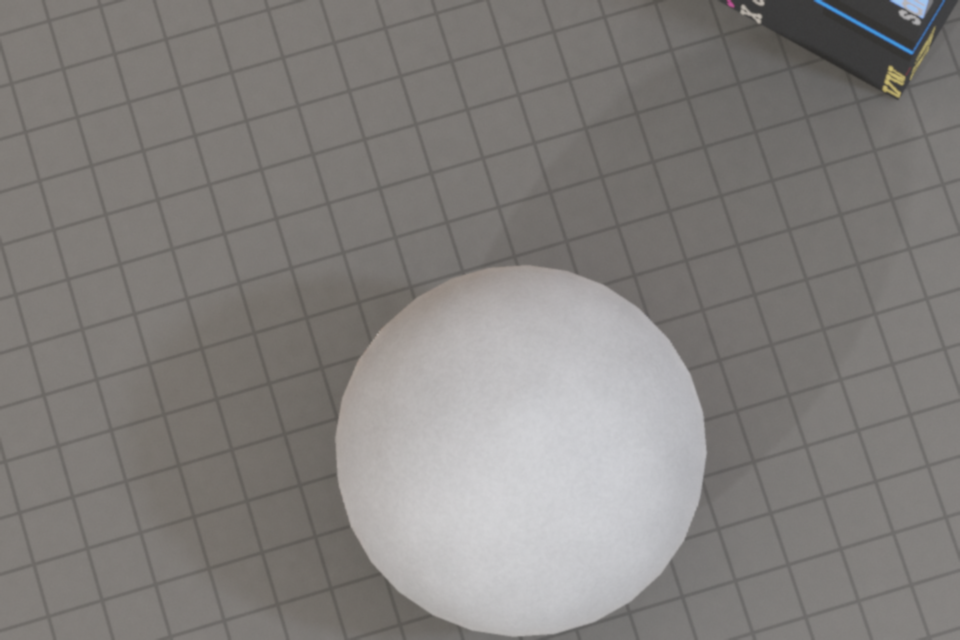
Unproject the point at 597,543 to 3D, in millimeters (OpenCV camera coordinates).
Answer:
(20, 39, 660)

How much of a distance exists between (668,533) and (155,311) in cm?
11.8

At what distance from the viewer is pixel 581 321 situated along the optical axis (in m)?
0.665

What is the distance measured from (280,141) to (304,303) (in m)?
0.033

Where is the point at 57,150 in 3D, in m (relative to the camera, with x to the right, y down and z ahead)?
(-0.082, -0.033, 0.738)

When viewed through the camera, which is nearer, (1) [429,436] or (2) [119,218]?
(1) [429,436]

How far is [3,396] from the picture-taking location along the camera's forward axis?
72.4cm

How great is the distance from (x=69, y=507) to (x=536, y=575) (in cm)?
10.5

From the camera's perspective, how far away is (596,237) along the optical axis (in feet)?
2.403

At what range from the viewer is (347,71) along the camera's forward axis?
2.435 feet

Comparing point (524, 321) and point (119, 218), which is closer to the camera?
point (524, 321)

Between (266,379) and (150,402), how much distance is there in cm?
2.2

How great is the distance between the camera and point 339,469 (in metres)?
0.680

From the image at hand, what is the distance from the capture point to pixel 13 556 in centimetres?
71.6

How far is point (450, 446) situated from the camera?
0.656 m

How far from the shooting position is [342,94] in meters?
0.741

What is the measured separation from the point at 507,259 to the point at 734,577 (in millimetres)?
75

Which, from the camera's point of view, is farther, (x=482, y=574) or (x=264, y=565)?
(x=264, y=565)

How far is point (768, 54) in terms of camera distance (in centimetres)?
74.3

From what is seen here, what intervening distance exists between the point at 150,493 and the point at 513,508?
0.308 ft

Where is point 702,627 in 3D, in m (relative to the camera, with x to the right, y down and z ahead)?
(0.042, 0.057, 0.711)
